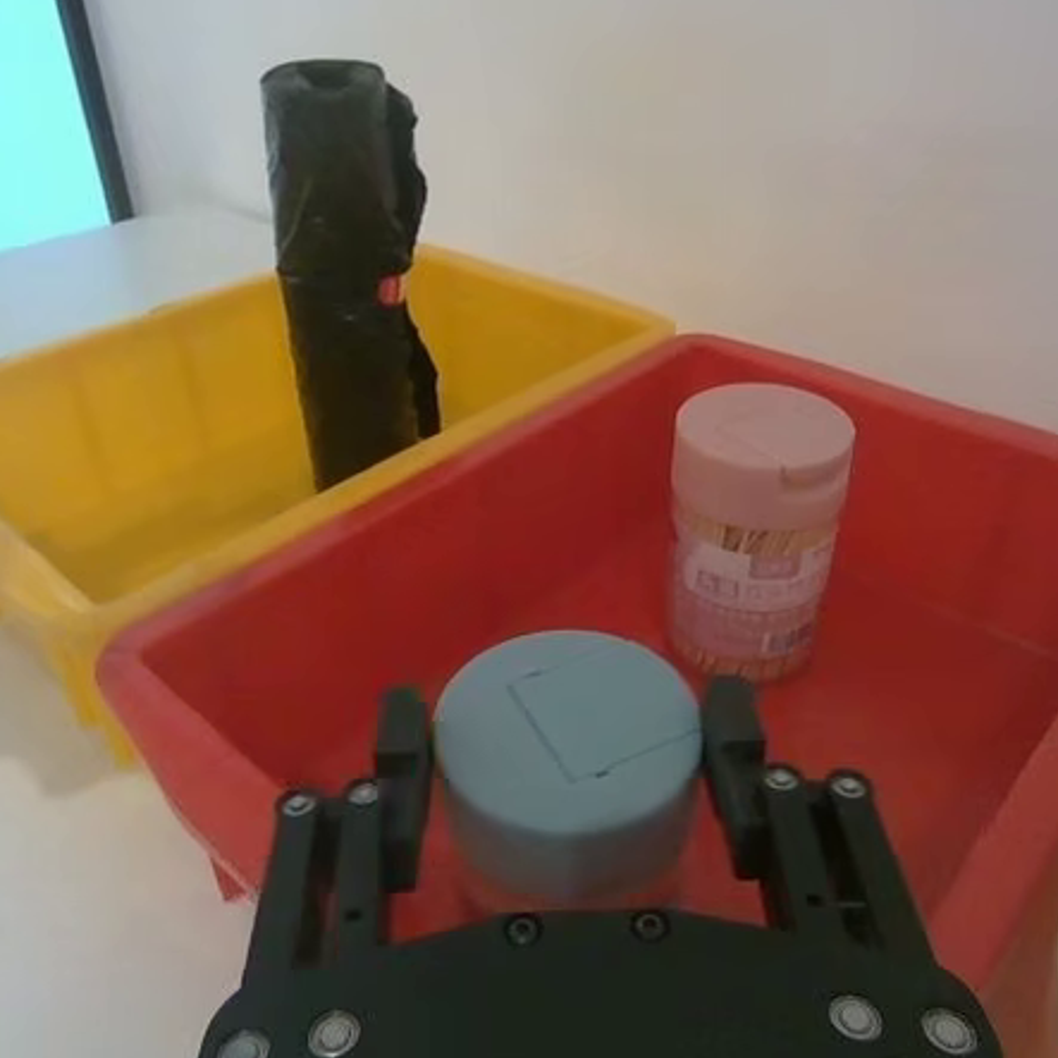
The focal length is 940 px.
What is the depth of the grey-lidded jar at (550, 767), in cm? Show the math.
Physical size ≈ 4.4 cm
Edge pixels: (440, 767), (698, 767)
Size in pixels = 698 − 440 = 258 px
Distance from the camera = focal length × physical size ÷ size in pixels = 940 × 4.4 ÷ 258 = 16.0 cm
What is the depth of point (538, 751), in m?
0.16
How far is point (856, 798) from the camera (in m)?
0.15
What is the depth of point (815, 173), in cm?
38.2
